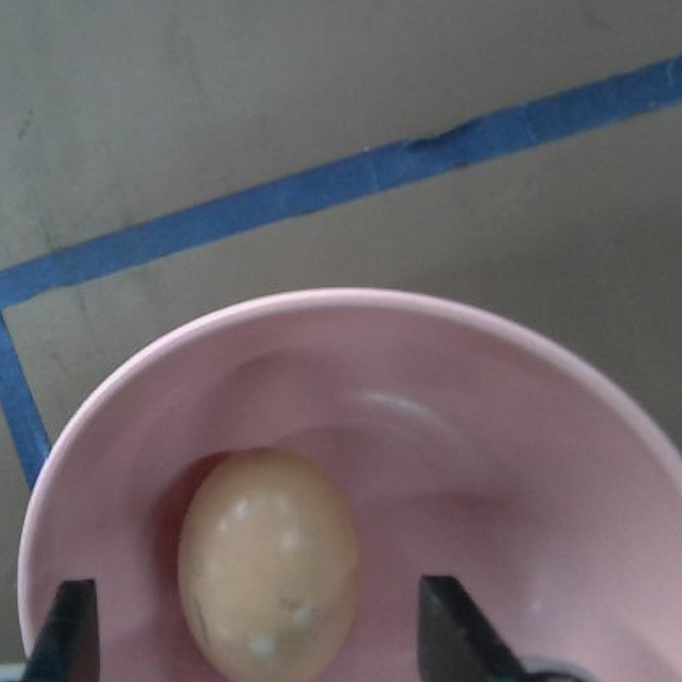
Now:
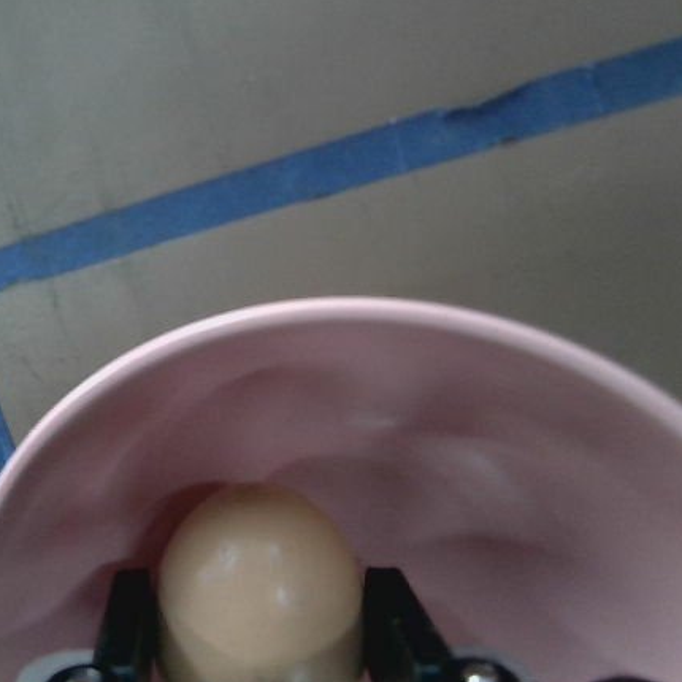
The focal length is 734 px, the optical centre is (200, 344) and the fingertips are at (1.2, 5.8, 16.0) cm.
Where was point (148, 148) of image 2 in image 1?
[162, 173]
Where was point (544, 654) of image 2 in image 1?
[504, 592]
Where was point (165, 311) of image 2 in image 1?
[178, 311]
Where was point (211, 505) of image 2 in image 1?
[227, 467]
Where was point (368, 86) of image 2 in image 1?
[346, 121]
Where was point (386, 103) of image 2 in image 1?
[361, 135]
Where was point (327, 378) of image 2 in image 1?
[318, 363]
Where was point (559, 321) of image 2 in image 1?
[506, 308]
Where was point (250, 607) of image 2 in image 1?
[262, 557]
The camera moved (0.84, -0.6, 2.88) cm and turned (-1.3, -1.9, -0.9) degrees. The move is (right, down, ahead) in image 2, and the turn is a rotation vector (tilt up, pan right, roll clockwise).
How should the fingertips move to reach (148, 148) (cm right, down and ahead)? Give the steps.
In image 1: (162, 173)
Lens distortion: small
Without the rotation = (162, 173) rotated by (1.3, 1.9, 0.9) degrees = (189, 155)
Shift in x = 189 - 148 = 41 px
Pixels from centre = 189 - 200 = -11 px
Depth = (focal length × move right - pixels from centre × move ahead) / shift = (734 × 0.84 - (-11) × 2.88) / 41 = (616.56 - (-31.68)) / 41 = 648.24 / 41 = 15.8 cm
Right of the camera = (x - centre x) × depth / focal length = (148 - 200) × 15.8 / 734 = -1.1 cm
Down from the camera = (y - centre y) × depth / focal length = (148 - 344) × 15.8 / 734 = -4.2 cm
Offset = (right, down, depth) - fingertips = (-1.1, -4.2, 15.8) - (1.2, 5.8, 16.0) = (-2.3, -10.0, -0.2) cm
Would closing now pinch that exact spot? no
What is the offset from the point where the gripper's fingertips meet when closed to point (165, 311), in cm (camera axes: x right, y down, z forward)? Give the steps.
In image 1: (178, 311)
Lens distortion: small
Without the rotation = (178, 311) rotated by (1.3, 1.9, 0.9) degrees = (203, 294)
Shift in x = 203 - 165 = 38 px
Pixels from centre = 203 - 200 = 3 px
Depth = (focal length × move right - pixels from centre × move ahead) / shift = (734 × 0.84 - 3 × 2.88) / 38 = (616.56 - 8.64) / 38 = 607.92 / 38 = 16.0 cm
Right of the camera = (x - centre x) × depth / focal length = (165 - 200) × 16.0 / 734 = -0.8 cm
Down from the camera = (y - centre y) × depth / focal length = (311 - 344) × 16.0 / 734 = -0.7 cm
Offset = (right, down, depth) - fingertips = (-0.8, -0.7, 16.0) - (1.2, 5.8, 16.0) = (-2.0, -6.5, 0.0) cm
Would closing now pinch that exact spot? no
